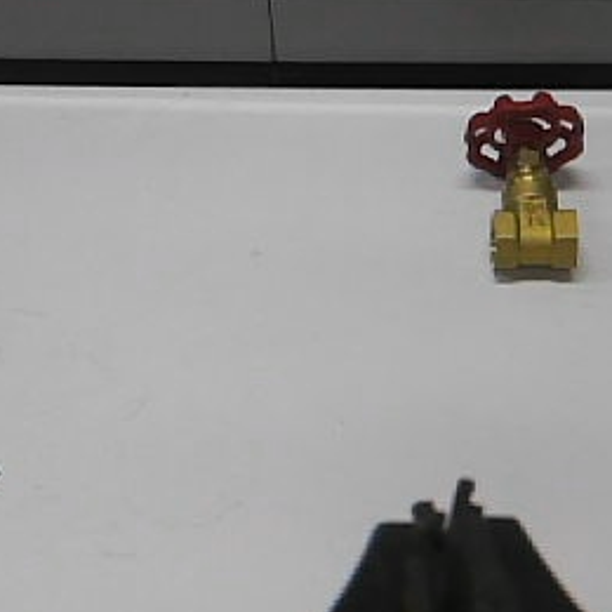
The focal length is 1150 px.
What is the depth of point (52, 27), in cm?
54.2
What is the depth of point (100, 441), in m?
0.412
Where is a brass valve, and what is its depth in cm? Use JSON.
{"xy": [523, 142], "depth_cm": 49.4}
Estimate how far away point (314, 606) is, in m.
0.371
